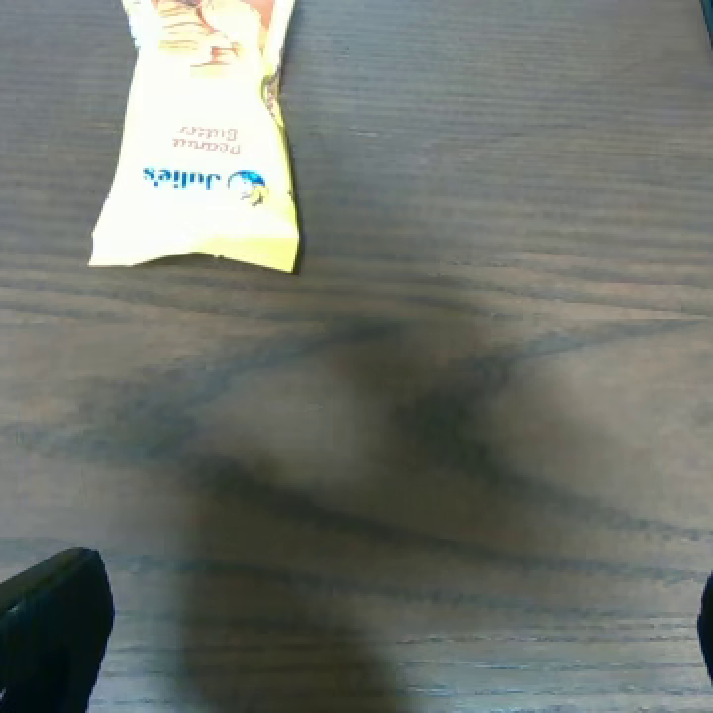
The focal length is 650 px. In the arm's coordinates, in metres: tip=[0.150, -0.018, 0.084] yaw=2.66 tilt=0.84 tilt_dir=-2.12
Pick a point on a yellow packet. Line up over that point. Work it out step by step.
Yellow packet: pixel (201, 199)
Going straight down, the gripper lands at: (372, 599)
Error right in the picture ≈ -0.058 m
Error up in the picture ≈ 0.120 m
Picture right, in the arm's axes = (cos(yaw), sin(yaw)) = (cos(2.66), sin(2.66)) = (-0.886, 0.463)
Picture up, in the arm's axes = (-sin(yaw), cos(yaw)) = (-0.463, -0.886)
Move = error right × picture right + error up × picture up = -0.058 × (-0.886, 0.463) + 0.120 × (-0.463, -0.886) = (-0.004, -0.133) m
New position = tip + move = (0.150, -0.018) + (-0.004, -0.133) = (0.146, -0.151) m
Distance to move = √((-0.004)² + (-0.133)²) = 0.133 m
Lined up to begin with (within 0.02 m)? 0.133 ≥ 0.02, so no
